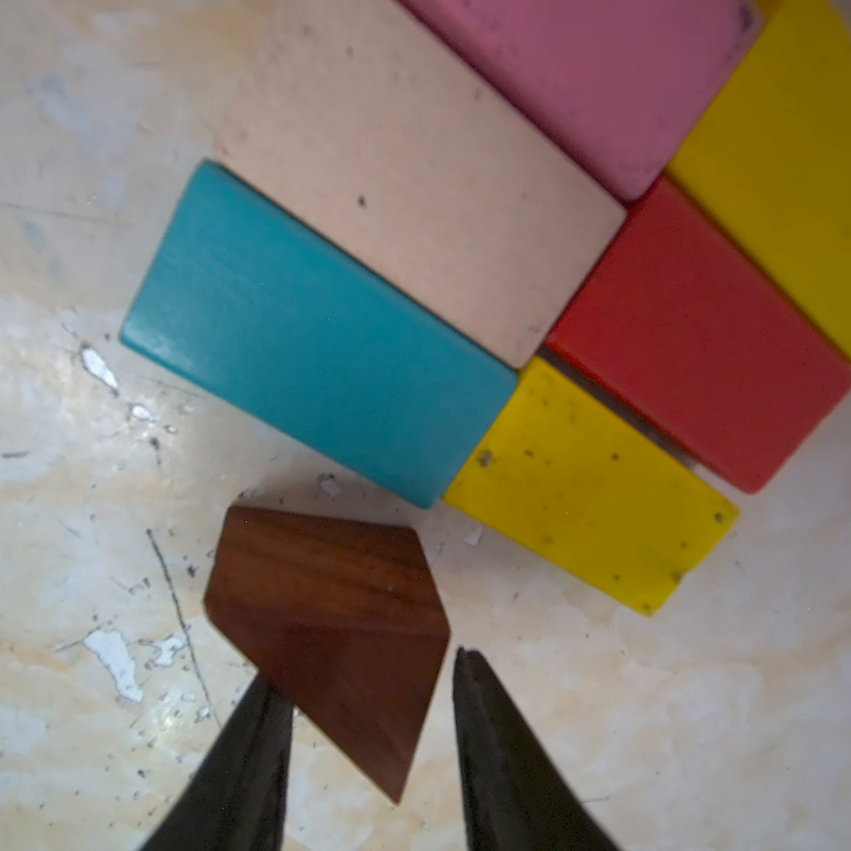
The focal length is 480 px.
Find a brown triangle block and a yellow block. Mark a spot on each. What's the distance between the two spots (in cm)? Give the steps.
Brown triangle block: at (323, 598), depth ~ 8.5 cm
Yellow block: at (564, 480), depth ~ 9.4 cm
Offset in the image plane ~ 5.0 cm
Depth offset = 9.4 - 8.5 = 0.9 cm
Total distance = sqrt(offset in the image plane**2 + depth offset**2) = sqrt(5.0**2 + 0.9**2) = 5.1 cm
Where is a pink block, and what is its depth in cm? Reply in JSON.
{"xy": [611, 72], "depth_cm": 7.1}
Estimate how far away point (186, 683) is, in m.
0.12
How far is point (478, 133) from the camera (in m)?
0.07
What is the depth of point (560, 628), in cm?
12.9
